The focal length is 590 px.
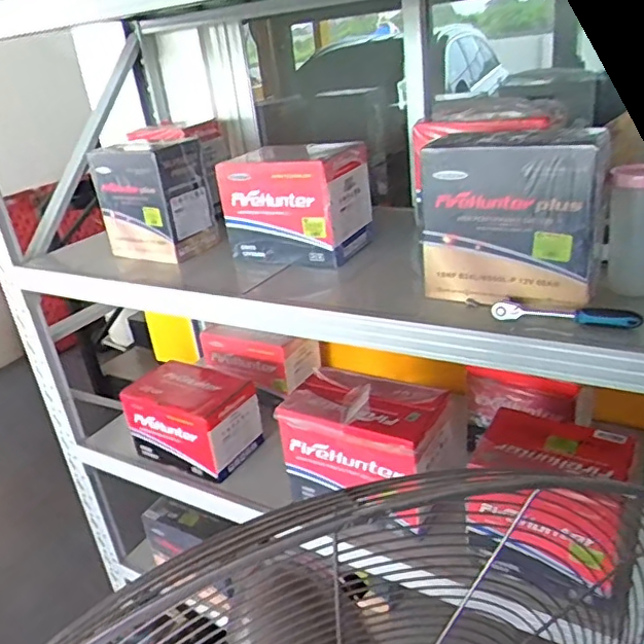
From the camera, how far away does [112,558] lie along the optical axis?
1.732m

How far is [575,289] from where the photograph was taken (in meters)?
0.828

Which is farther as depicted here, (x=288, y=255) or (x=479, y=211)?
(x=288, y=255)

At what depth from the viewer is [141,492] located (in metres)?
1.540

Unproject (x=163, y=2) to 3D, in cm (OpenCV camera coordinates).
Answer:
(-38.9, -78.2, 145.1)

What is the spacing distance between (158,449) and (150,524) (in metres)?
0.274

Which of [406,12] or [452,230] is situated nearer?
[452,230]

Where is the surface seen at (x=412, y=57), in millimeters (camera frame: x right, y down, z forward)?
(200, -587, 1314)

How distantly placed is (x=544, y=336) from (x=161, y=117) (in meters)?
1.275

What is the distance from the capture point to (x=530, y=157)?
800mm

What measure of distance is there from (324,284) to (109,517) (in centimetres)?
100.7

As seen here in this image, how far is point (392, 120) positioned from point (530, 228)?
3.293 ft

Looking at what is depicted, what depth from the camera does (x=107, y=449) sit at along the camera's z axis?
5.078ft

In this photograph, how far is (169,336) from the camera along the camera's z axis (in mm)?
2000

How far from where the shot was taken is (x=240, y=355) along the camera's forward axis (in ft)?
5.295

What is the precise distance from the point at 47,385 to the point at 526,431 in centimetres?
114.1

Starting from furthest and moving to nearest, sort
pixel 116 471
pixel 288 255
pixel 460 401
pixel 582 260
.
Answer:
1. pixel 116 471
2. pixel 460 401
3. pixel 288 255
4. pixel 582 260

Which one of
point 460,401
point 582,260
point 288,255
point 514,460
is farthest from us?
point 460,401

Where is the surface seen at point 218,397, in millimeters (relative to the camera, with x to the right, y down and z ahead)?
(-244, 178, 1399)

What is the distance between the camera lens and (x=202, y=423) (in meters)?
1.318

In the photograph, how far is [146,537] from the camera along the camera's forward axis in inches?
62.81

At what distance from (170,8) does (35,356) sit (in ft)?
3.032

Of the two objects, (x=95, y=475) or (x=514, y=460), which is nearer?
(x=514, y=460)
